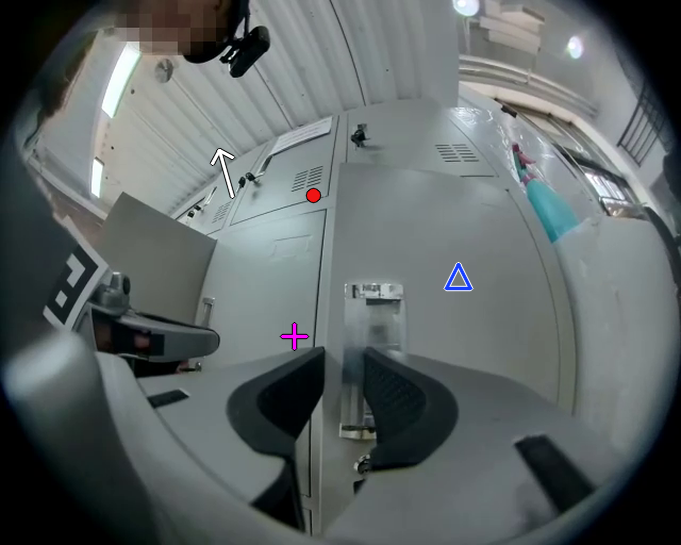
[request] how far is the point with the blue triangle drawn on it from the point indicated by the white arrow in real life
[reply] Around 89.5 inches.
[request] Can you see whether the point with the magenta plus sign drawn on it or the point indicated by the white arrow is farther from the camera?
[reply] The point indicated by the white arrow, I'd say.
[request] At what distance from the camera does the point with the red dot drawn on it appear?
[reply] Maybe 10.8 inches.
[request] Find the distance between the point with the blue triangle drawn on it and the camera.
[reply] Looks like 5.8 inches.
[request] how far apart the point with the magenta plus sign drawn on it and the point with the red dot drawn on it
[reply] 9.2 inches
